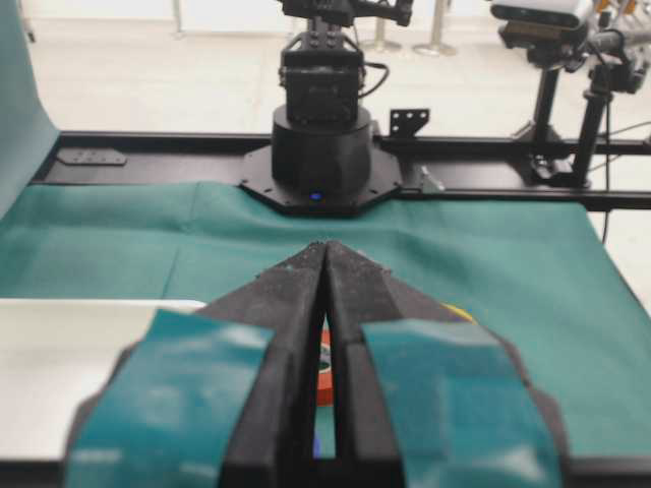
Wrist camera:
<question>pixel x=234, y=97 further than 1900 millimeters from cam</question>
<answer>Yes.</answer>
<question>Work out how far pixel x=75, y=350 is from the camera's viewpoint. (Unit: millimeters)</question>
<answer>Pixel x=75, y=350 sits about 99 millimeters away.</answer>
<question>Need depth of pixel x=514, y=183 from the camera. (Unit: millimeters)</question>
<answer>Roughly 893 millimeters from the viewpoint.</answer>
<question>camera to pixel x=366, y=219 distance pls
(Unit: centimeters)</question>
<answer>Roughly 78.0 centimeters from the viewpoint.</answer>
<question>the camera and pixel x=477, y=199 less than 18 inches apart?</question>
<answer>No.</answer>
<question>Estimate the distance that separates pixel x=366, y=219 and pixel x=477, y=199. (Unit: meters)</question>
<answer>0.161 meters or so.</answer>
